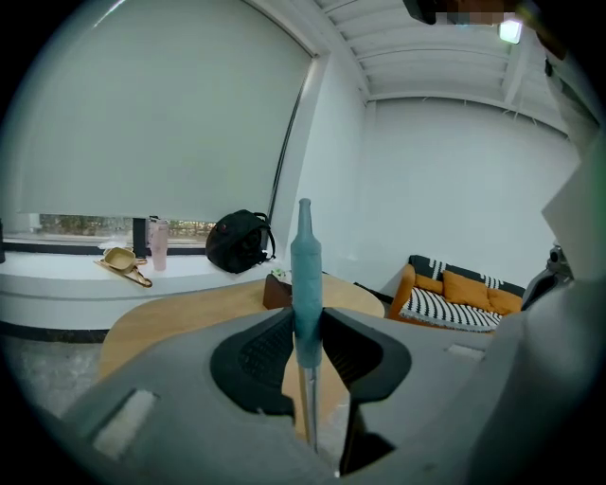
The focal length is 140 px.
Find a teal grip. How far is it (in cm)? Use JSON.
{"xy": [306, 248], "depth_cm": 9.2}
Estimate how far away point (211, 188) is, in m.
0.778
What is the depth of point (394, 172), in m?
1.457
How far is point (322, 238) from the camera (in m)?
1.398
